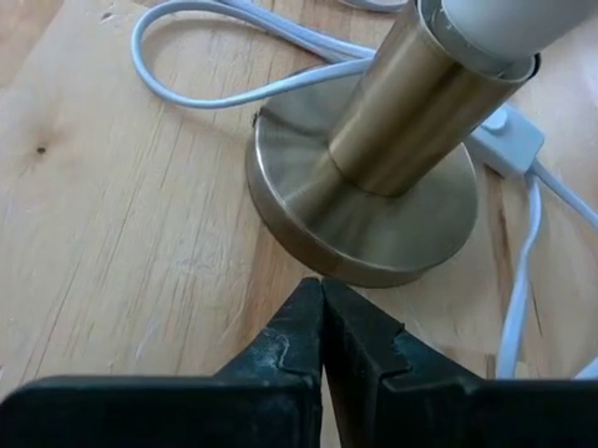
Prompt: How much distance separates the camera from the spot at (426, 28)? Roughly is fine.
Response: ~10 centimetres

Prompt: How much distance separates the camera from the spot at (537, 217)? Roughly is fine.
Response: ~20 centimetres

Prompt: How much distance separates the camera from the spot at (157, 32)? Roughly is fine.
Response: ~18 centimetres

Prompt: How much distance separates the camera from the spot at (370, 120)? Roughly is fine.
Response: ~13 centimetres

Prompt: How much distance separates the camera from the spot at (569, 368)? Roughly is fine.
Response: ~17 centimetres

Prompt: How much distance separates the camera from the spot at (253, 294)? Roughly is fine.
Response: ~14 centimetres

